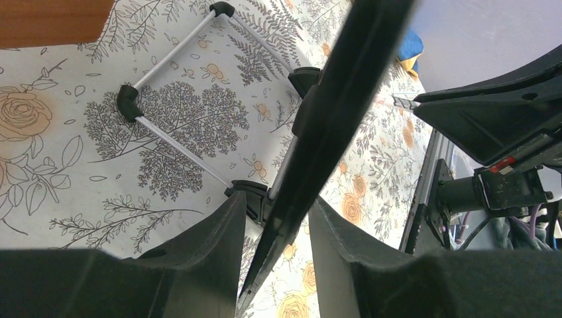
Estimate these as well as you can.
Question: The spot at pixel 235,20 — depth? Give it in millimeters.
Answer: 292 millimeters

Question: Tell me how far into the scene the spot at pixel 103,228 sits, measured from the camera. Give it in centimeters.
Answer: 16.6 centimeters

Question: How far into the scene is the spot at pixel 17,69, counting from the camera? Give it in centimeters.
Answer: 15.9 centimeters

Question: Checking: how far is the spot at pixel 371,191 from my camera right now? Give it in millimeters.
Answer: 387 millimeters

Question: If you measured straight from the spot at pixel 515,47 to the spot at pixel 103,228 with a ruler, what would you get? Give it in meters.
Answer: 0.819 meters

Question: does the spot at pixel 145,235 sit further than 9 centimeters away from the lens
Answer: yep

